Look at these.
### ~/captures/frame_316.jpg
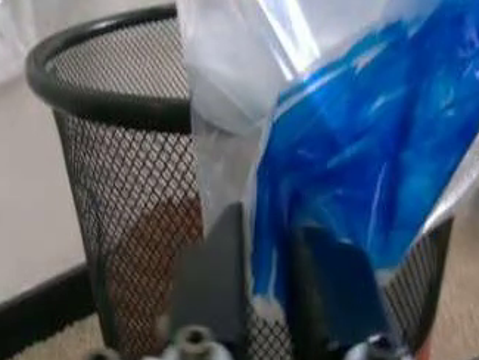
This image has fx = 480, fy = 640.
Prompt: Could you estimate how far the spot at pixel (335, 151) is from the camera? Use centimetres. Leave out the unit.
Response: 11.7

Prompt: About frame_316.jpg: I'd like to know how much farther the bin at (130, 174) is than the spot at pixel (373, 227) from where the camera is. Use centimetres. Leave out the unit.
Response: 6.3

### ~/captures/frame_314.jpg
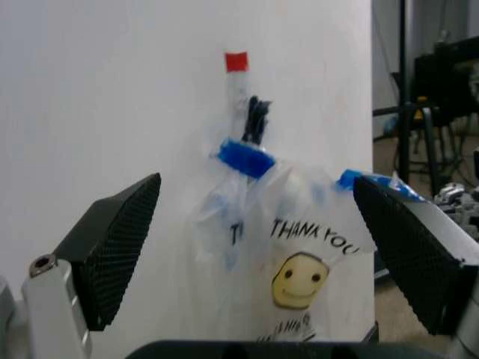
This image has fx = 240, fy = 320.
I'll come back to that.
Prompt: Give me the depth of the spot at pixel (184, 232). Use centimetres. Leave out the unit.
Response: 38.6

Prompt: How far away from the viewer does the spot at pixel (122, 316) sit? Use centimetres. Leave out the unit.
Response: 34.0

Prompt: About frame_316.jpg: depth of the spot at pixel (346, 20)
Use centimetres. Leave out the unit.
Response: 11.6

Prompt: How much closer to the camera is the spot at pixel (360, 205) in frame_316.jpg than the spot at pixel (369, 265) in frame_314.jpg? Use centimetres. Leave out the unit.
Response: 66.0

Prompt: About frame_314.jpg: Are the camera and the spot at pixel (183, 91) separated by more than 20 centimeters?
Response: Yes

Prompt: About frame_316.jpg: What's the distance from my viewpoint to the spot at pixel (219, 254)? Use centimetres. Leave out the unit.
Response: 11.2

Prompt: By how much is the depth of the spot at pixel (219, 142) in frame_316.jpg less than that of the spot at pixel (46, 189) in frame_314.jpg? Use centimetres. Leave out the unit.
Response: 14.9

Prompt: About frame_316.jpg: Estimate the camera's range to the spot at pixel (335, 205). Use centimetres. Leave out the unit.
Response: 12.1

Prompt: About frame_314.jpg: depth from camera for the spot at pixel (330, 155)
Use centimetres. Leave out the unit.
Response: 60.8

